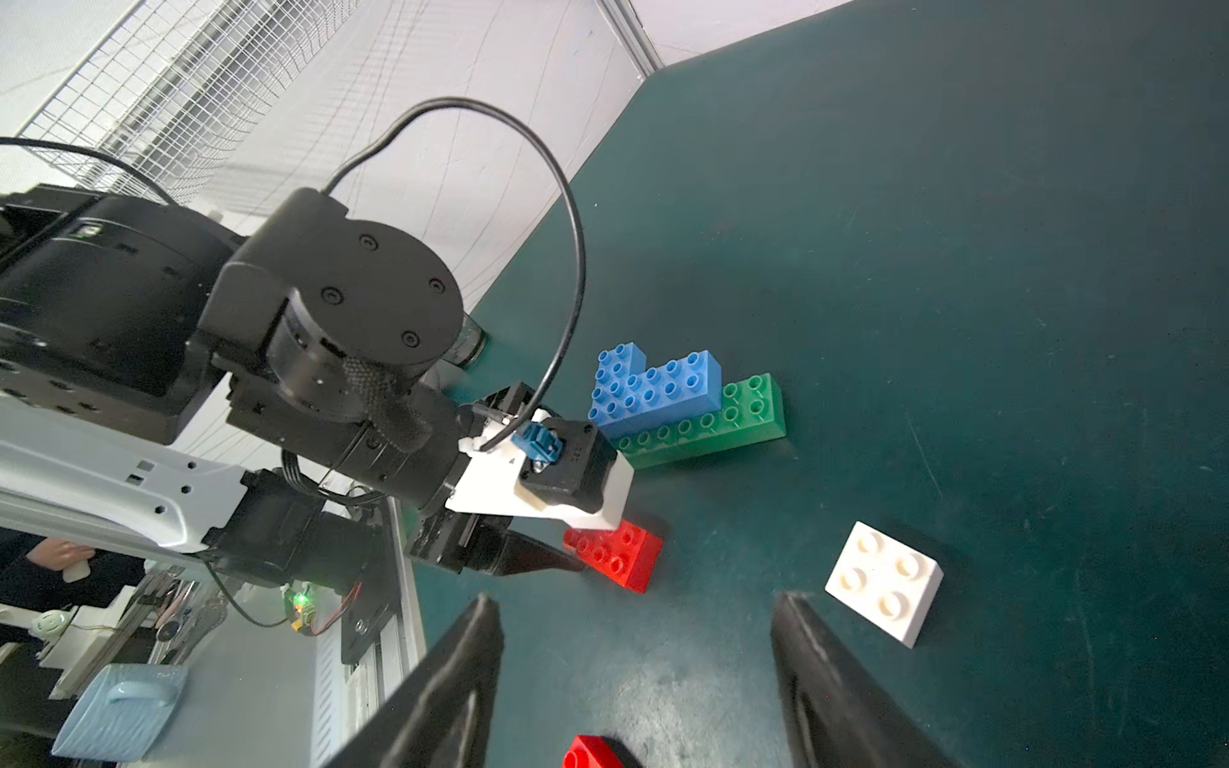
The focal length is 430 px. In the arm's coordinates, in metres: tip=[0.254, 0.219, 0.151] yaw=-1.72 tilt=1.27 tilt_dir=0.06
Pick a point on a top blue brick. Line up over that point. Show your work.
Top blue brick: pixel (642, 398)
Where the gripper would land: (821, 718)
Offset right in the picture ≈ -0.053 m
Offset up in the picture ≈ 0.160 m
Picture right, in the arm's axes = (cos(yaw), sin(yaw)) = (cos(-1.72), sin(-1.72)) = (-0.149, -0.989)
Picture up, in the arm's axes = (-sin(yaw), cos(yaw)) = (0.989, -0.149)
Move = offset right × picture right + offset up × picture up = -0.053 × (-0.149, -0.989) + 0.160 × (0.989, -0.149) = (0.166, 0.029) m
Goal = tip + move = (0.254, 0.219) + (0.166, 0.029) = (0.420, 0.248) m
Length of the move = √(0.166² + 0.029²) = 0.169 m
Lined up already (within 0.02 m)? 0.169 ≥ 0.02, so no
